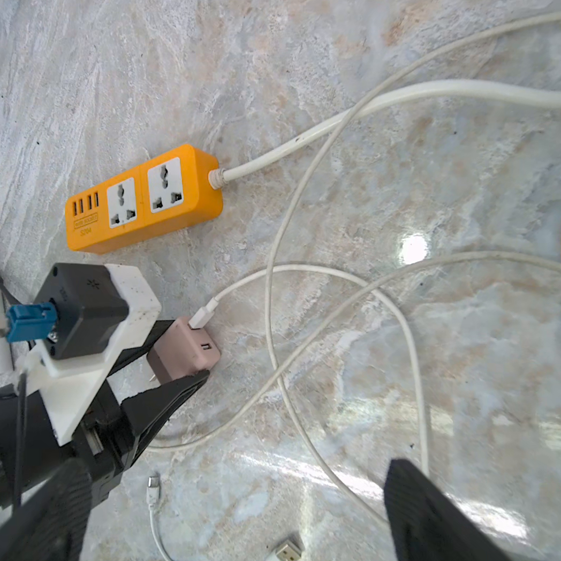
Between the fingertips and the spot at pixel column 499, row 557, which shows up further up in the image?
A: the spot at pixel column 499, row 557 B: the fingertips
B
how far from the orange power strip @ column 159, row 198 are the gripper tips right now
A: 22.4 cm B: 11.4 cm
A
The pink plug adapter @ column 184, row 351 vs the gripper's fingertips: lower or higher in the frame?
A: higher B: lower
A
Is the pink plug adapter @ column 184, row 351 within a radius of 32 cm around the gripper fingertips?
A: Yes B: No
A
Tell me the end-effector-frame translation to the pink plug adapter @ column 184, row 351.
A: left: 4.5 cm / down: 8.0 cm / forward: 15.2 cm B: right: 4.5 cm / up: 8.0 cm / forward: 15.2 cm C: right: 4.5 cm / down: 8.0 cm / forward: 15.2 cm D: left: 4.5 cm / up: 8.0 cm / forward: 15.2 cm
A
